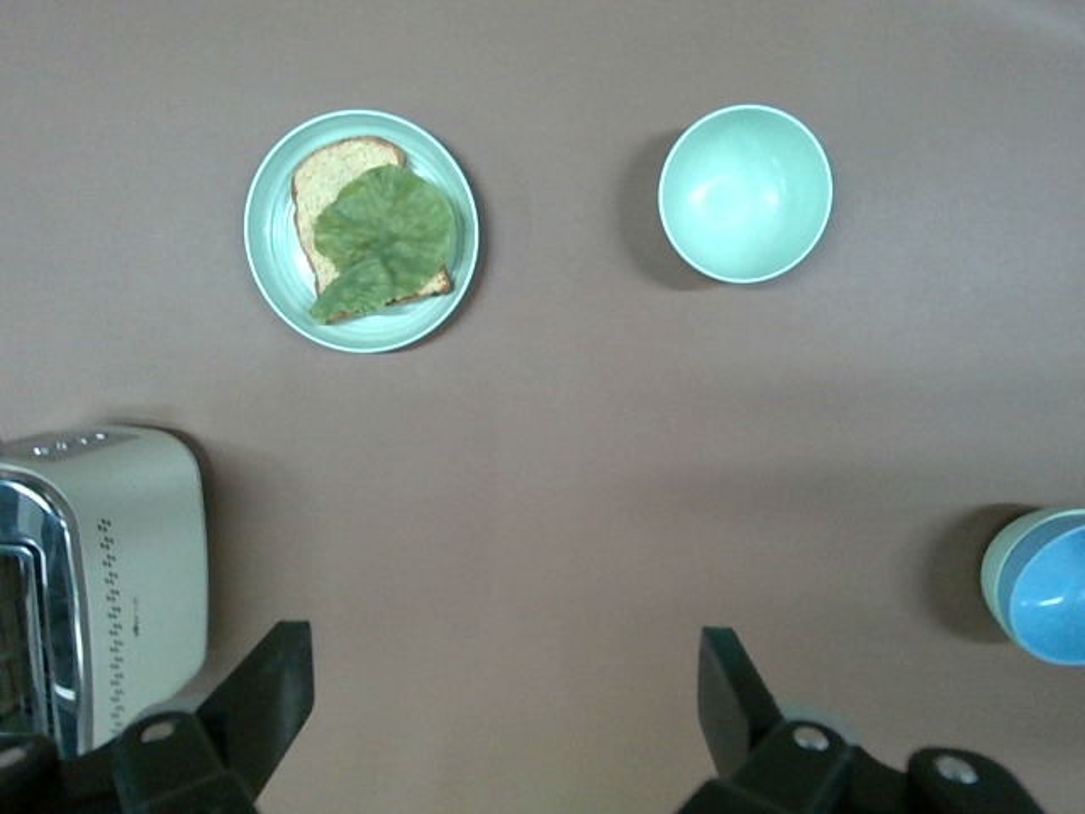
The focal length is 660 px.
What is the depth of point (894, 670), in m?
0.62
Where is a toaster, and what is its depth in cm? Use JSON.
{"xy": [100, 575], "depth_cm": 46.3}
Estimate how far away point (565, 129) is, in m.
0.56
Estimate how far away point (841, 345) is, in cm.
57.8
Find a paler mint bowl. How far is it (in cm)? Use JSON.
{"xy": [748, 192], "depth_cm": 55.0}
